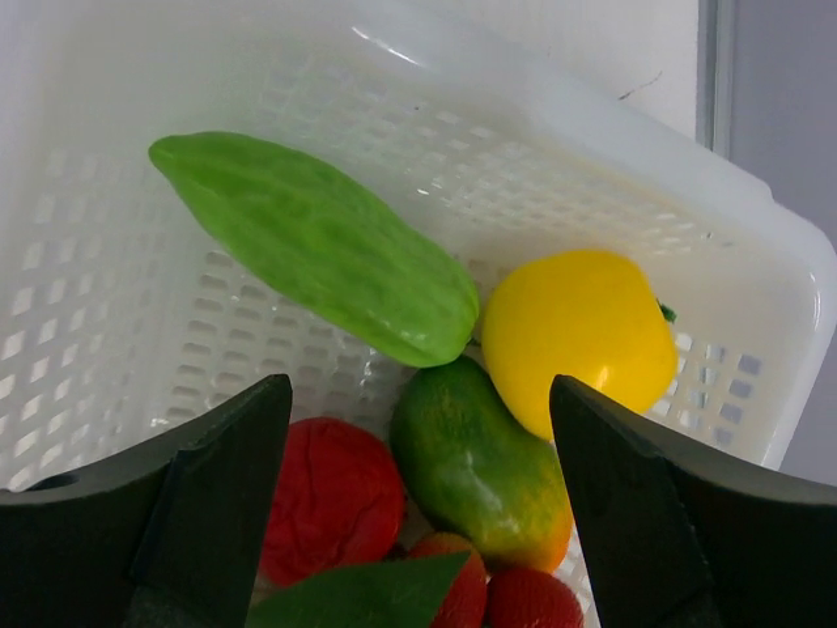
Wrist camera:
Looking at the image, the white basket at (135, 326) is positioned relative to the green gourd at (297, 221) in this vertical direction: down.
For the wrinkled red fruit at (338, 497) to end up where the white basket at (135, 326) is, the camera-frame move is 0.07m left, 0.06m up and 0.01m back.
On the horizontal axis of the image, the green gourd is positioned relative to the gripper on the left.
